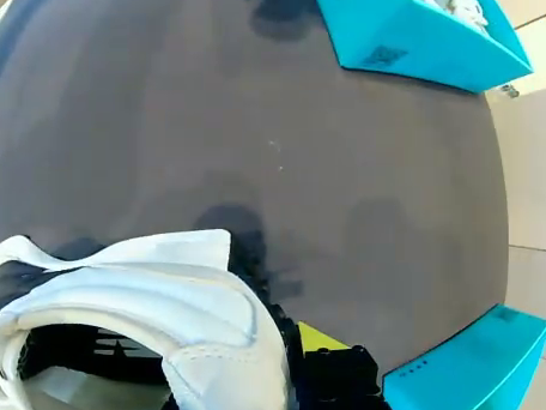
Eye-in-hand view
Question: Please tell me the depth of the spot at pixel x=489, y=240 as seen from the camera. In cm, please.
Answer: around 31.2 cm

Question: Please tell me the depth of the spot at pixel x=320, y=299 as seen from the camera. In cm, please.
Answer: around 25.5 cm

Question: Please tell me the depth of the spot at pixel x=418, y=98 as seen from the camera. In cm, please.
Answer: around 28.7 cm

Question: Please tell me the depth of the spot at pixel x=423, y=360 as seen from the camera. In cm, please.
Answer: around 26.9 cm

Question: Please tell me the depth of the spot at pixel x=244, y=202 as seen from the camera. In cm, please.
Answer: around 24.4 cm

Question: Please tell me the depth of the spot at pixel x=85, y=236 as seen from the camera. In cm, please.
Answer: around 21.3 cm

